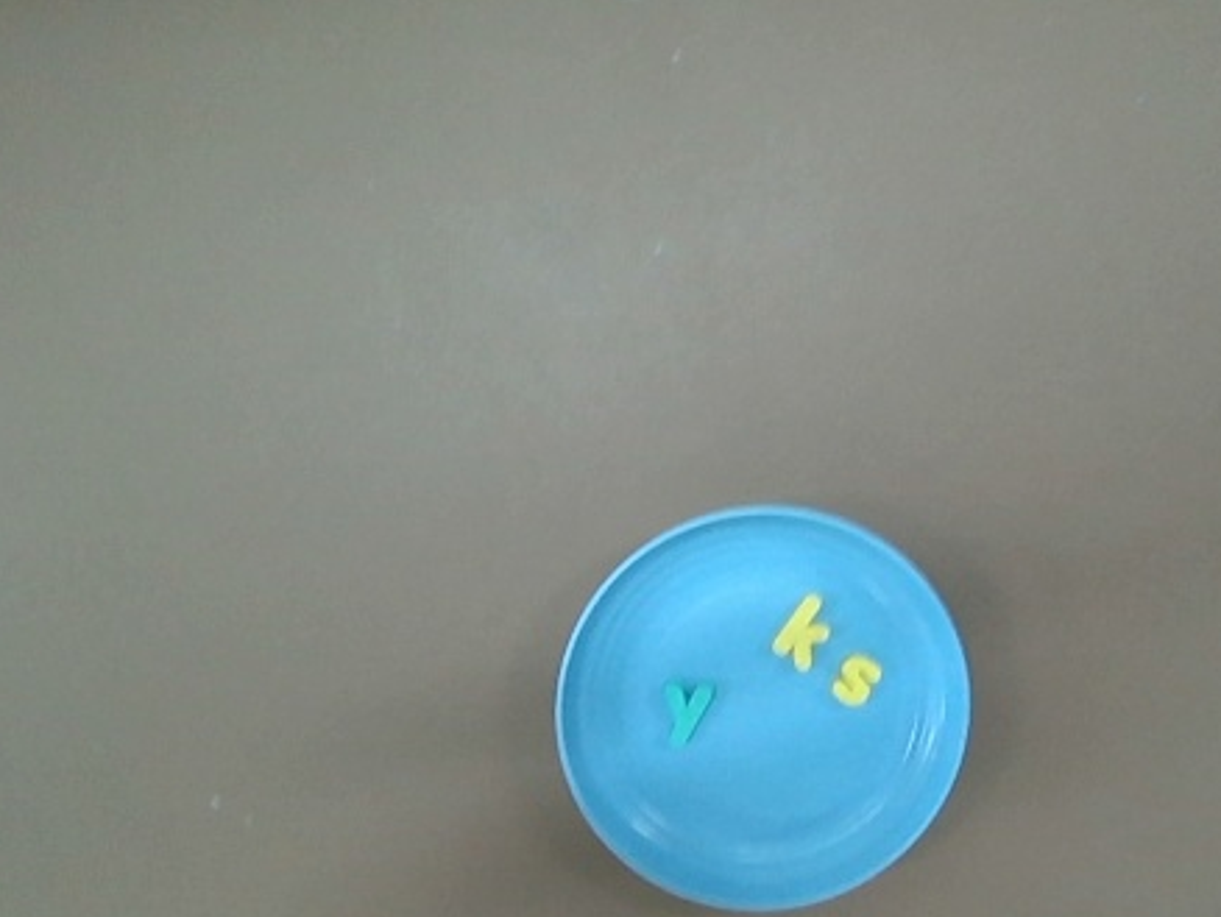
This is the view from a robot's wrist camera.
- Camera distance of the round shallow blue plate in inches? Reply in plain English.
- The round shallow blue plate lies at roughly 20.9 inches from the camera.
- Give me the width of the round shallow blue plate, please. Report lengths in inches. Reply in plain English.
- The real width of the round shallow blue plate is roughly 7.7 inches.
